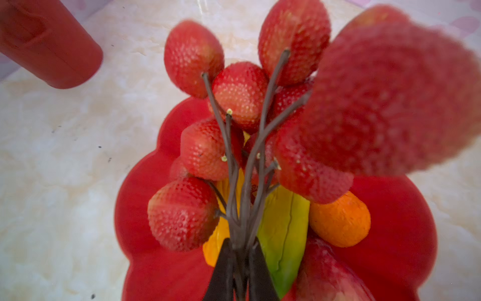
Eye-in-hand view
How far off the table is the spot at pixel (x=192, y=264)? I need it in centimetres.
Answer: 1.6
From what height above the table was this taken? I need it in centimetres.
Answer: 19.6
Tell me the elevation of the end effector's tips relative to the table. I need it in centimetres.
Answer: 9.1
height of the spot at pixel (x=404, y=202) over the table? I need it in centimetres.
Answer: 4.7
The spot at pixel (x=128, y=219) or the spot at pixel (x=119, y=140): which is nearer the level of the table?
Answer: spot at pixel (x=119, y=140)
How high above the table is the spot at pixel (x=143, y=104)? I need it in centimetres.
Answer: 0.0
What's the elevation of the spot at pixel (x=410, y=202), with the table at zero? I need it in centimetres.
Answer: 4.9
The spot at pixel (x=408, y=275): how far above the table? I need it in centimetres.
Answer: 4.7
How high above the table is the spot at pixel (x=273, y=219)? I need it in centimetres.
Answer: 5.0
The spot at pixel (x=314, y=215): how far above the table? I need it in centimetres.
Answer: 4.0
